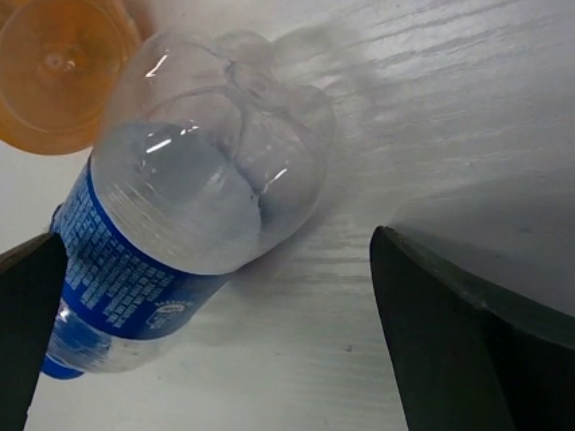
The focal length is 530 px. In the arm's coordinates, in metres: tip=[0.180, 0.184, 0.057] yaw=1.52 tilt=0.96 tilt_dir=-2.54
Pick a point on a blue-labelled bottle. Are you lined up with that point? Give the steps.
Blue-labelled bottle: pixel (179, 214)
Spot straight below the gripper: (217, 245)
Error right in the image ≈ 0.000 m
Error up in the image ≈ 0.012 m
Image right, in the arm's axes = (cos(yaw), sin(yaw)) = (cos(1.52), sin(1.52)) = (0.051, 0.999)
Image up, in the arm's axes = (-sin(yaw), cos(yaw)) = (-0.999, 0.051)
Move = error right · image right + error up · image up = 0.000 · (0.051, 0.999) + 0.012 · (-0.999, 0.051) = (-0.012, 0.001) m
New position = tip + move = (0.180, 0.184) + (-0.012, 0.001) = (0.168, 0.185) m
Distance to move = √((-0.012)² + 0.001²) = 0.012 m
Lined up (within 0.02 m)? 0.012 < 0.02, so yes
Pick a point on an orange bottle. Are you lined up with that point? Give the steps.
Orange bottle: pixel (23, 50)
Spot straight below the gripper: (217, 245)
Error right in the image ≈ -0.061 m
Error up in the image ≈ 0.056 m
Image right, in the arm's axes = (cos(yaw), sin(yaw)) = (cos(1.52), sin(1.52)) = (0.051, 0.999)
Image up, in the arm's axes = (-sin(yaw), cos(yaw)) = (-0.999, 0.051)
Move = error right · image right + error up · image up = -0.061 · (0.051, 0.999) + 0.056 · (-0.999, 0.051) = (-0.059, -0.058) m
New position = tip + move = (0.180, 0.184) + (-0.059, -0.058) = (0.121, 0.126) m
Distance to move = √((-0.059)² + (-0.058)²) = 0.083 m
Lined up (within 0.02 m)? 0.083 ≥ 0.02, so no
